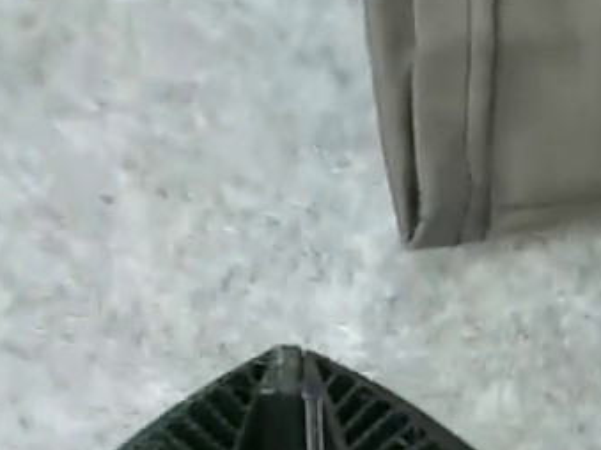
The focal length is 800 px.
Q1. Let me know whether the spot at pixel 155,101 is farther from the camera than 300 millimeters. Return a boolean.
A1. False

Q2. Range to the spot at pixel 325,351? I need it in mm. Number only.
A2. 200

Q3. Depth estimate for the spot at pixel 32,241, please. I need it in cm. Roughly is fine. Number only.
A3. 20

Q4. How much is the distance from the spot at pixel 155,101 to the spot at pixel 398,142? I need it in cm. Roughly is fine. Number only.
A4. 6

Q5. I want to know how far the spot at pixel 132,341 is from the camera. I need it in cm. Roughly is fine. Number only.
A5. 21

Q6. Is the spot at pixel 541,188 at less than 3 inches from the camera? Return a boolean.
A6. False

